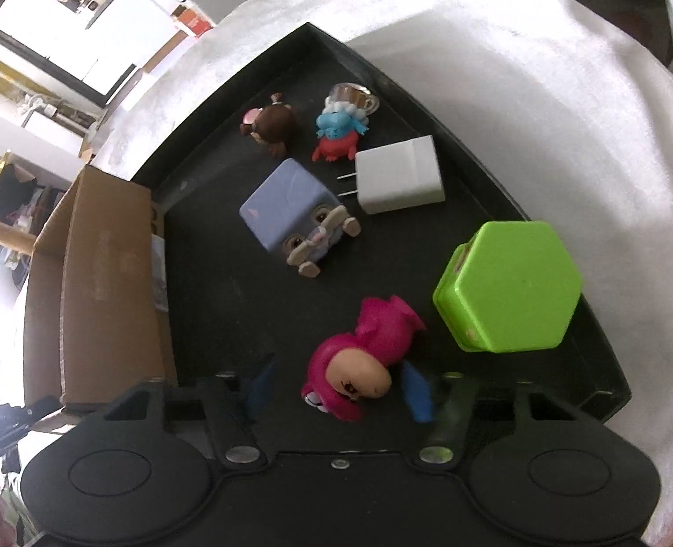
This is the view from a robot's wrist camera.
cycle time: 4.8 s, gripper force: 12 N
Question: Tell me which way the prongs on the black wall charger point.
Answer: The charger is actually white, and its prongs point left, towards the purple-blue cube-shaped toy.

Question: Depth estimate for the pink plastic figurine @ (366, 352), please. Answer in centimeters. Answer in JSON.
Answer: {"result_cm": 14.4}

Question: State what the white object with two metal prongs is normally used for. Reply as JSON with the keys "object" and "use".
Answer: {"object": "plug-in power adapter", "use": "plugging into a wall outlet to charge or power electronic devices"}

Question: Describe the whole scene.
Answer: A black tray on a pale cloth-covered surface holds several small toys, a white plug-in charger and a bright green hexagonal object. An open cardboard box sits at the left edge of the tray. The dark gripper fills the bottom of the view, and a cluttered room is partly visible at the upper left.

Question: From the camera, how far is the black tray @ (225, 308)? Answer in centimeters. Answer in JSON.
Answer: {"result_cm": 22.5}

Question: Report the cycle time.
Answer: 4.8 s

